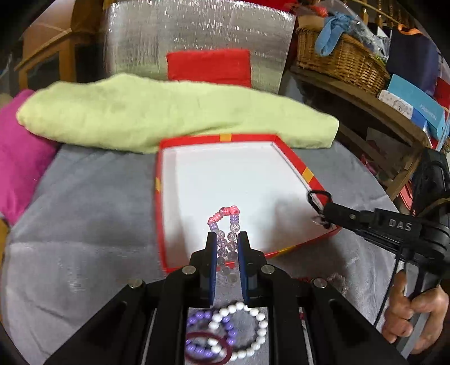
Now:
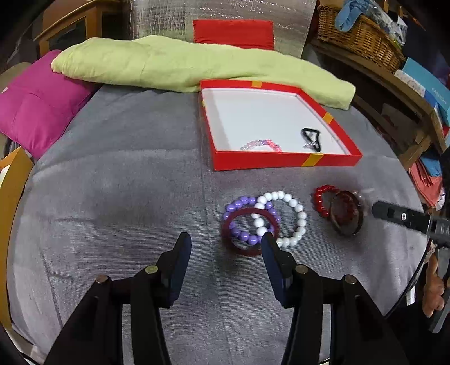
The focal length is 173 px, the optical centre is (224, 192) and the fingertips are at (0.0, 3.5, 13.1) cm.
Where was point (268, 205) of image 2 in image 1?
[224, 320]
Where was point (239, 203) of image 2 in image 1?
[194, 319]
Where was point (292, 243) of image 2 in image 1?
[248, 354]
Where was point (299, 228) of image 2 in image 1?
[258, 338]
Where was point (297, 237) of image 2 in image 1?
[254, 348]
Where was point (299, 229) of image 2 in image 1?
[258, 339]
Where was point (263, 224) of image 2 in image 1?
[212, 350]
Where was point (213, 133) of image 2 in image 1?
[165, 224]
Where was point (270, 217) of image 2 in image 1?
[222, 340]
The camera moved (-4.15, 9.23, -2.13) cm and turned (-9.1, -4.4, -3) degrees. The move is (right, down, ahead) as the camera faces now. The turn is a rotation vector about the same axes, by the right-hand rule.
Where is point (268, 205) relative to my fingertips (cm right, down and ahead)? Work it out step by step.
Same point in image 1: (224, 320)
Lens distortion: too large to triangulate
Depth ≈ 18.1 cm
Right of the camera = (x - centre x) * depth / focal length = (268 - 224) * 18.1 / 173 = 4.6 cm
Down from the camera = (y - centre y) * depth / focal length = (205 - 192) * 18.1 / 173 = 1.4 cm
Offset = (right, down, depth) - fingertips = (4.6, 1.4, 18.1) - (0.0, 3.5, 13.1) = (4.6, -2.1, 5.0) cm
Between the fingers? no
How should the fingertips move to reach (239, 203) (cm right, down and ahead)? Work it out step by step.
Same point in image 1: (194, 319)
Lens distortion: too large to triangulate
Depth ≈ 18.1 cm
Right of the camera = (x - centre x) * depth / focal length = (239 - 224) * 18.1 / 173 = 1.6 cm
Down from the camera = (y - centre y) * depth / focal length = (203 - 192) * 18.1 / 173 = 1.2 cm
Offset = (right, down, depth) - fingertips = (1.6, 1.2, 18.1) - (0.0, 3.5, 13.1) = (1.6, -2.3, 5.0) cm
Between the fingers? no
